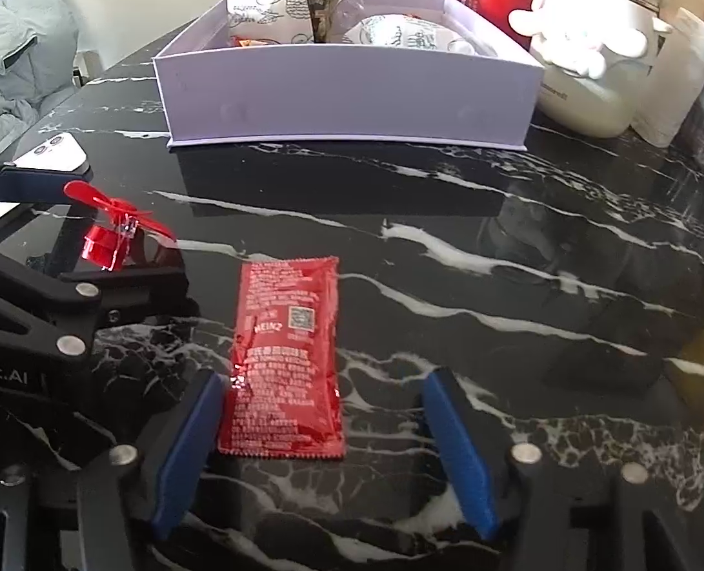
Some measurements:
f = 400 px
range to point (586, 432)	119 mm
farther item, the white character kettle near (596, 39) vs the red Heinz ketchup packet near (287, 354)	The white character kettle
point (288, 559) camera range	93 mm
